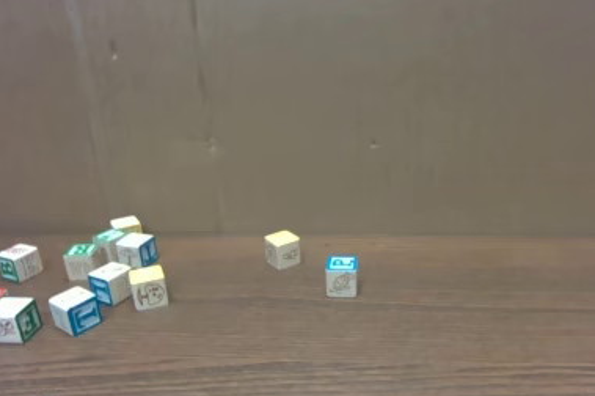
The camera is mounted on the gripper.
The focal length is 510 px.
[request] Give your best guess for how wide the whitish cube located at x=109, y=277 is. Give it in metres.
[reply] Best guess: 0.036 metres.
